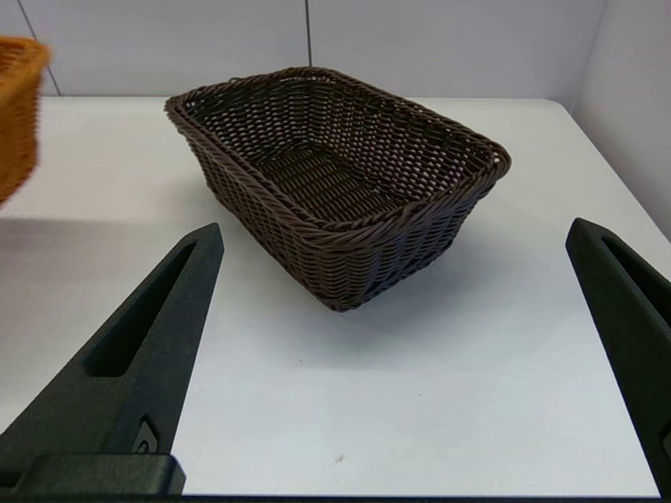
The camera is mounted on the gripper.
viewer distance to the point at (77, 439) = 6.5 centimeters
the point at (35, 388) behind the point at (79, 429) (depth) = 24.1 centimeters
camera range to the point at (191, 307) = 10.1 centimeters
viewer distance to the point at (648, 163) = 50.0 centimeters
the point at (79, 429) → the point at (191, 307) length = 3.7 centimeters
